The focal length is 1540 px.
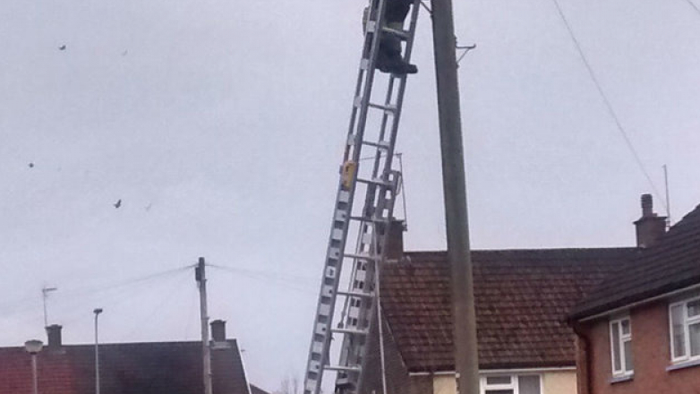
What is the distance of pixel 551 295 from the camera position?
1438 inches

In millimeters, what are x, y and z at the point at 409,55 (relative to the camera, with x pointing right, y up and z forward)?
(474, 1129, 12256)

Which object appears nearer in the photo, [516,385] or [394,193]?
[394,193]

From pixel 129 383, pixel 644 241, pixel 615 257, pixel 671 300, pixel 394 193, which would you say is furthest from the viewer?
pixel 129 383

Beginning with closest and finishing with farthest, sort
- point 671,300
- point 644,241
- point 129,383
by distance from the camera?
point 671,300
point 644,241
point 129,383

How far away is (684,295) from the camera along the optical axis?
23387 millimetres

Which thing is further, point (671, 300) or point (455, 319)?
point (671, 300)

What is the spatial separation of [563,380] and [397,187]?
880 inches

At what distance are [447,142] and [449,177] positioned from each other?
0.84 feet

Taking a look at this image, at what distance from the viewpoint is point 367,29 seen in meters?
12.2

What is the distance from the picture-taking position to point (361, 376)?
12.6 m

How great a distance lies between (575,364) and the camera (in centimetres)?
3371

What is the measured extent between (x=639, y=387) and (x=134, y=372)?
37.8m

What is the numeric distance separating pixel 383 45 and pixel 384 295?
76.6 feet

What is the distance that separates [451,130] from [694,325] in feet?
44.1

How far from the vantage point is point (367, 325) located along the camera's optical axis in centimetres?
1281

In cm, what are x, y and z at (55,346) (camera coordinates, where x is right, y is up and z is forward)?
(-1168, -590, 6095)

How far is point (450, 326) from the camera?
3509cm

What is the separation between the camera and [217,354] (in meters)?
61.0

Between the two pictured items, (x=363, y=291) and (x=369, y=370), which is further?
(x=369, y=370)

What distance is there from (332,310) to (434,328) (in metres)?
22.3

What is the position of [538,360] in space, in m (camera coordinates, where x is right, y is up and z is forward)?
(4.12, -3.57, 33.70)

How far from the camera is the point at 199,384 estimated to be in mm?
59154
